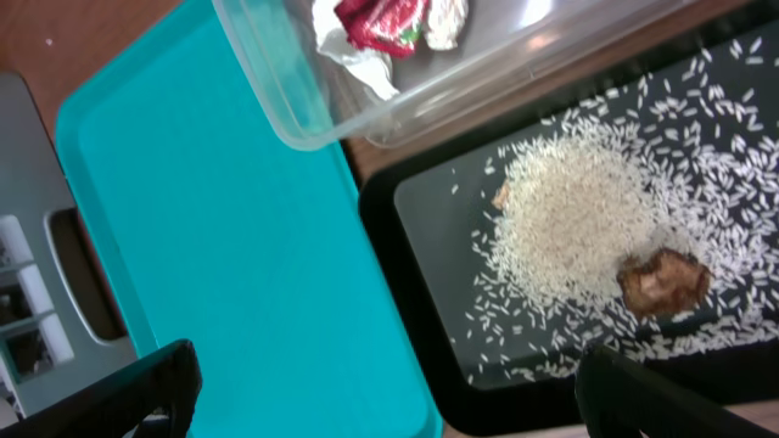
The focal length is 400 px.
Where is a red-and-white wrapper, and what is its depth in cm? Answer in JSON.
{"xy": [390, 23], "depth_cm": 23.0}
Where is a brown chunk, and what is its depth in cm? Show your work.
Position in the image: (663, 280)
Edge pixels: (656, 250), (675, 313)
Size in pixels = √((675 − 656)² + (313 − 250)²) = 66 px
Real size ≈ 3.7 cm
Depth = focal length × real size / size in pixels = 400 × 3.7 / 66 = 22.4 cm
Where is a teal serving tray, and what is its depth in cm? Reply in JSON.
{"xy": [208, 245], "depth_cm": 36.8}
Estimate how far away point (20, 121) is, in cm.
41.9
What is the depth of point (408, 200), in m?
0.29
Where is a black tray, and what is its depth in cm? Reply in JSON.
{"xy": [426, 245], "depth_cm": 29.0}
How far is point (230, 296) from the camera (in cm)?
36.8
